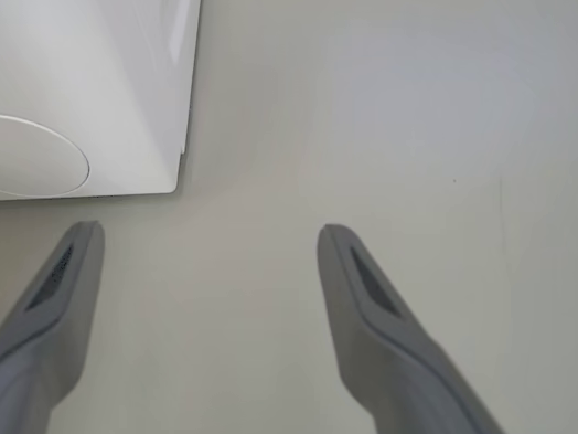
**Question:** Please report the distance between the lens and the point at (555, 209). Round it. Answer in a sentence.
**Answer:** The camera is separated from the point at (555, 209) by 40 cm.

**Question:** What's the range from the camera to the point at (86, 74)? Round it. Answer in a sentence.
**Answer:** Looking through the camera, the point at (86, 74) is about 28 cm away.

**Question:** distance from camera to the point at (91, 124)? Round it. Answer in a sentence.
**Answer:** Looking through the camera, the point at (91, 124) is about 32 cm away.

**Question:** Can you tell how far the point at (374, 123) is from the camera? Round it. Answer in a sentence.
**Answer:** The camera is separated from the point at (374, 123) by 45 cm.

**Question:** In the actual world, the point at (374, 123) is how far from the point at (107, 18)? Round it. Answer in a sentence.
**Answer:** Between the point at (374, 123) and the point at (107, 18), the distance is 25 cm.

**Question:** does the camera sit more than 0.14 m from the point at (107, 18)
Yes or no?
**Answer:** yes

